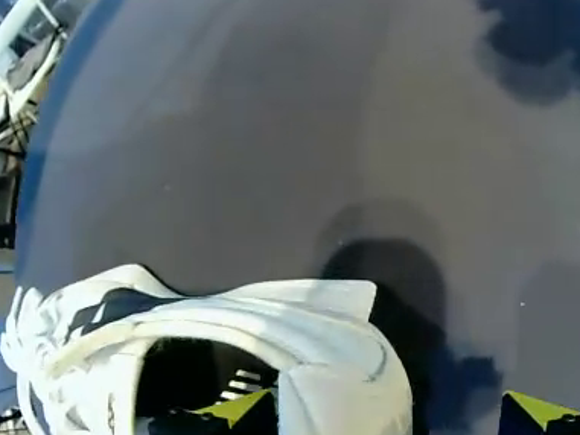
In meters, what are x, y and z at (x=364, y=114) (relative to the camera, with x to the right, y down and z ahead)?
(0.040, -0.061, 0.178)

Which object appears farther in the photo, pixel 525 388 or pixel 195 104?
pixel 195 104

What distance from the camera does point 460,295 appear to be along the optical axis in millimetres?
146

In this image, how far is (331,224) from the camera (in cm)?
17.3

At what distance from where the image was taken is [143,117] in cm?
23.1

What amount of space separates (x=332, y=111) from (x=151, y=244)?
14.3cm

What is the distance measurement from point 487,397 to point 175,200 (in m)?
0.227

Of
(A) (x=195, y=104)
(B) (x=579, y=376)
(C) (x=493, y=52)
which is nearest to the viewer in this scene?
(B) (x=579, y=376)

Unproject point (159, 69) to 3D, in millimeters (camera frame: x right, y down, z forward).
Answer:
(-120, -128, 238)

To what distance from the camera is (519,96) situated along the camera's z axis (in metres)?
0.154

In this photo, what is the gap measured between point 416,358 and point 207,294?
12.7 cm

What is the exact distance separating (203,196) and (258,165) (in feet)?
0.132

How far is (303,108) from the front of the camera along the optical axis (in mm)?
190

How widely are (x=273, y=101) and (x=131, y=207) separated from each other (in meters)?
0.123

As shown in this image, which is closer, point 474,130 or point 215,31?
point 474,130

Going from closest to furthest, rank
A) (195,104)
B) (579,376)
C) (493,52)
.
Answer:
(579,376) < (493,52) < (195,104)

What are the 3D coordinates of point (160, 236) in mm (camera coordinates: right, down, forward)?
(-89, 9, 205)

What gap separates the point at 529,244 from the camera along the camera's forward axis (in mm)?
139

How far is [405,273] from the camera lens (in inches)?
6.17

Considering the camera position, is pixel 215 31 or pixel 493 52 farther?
pixel 215 31

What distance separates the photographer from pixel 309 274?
17.2 cm

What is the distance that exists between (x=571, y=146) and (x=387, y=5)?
0.527 feet

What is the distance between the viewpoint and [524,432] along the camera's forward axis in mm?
56
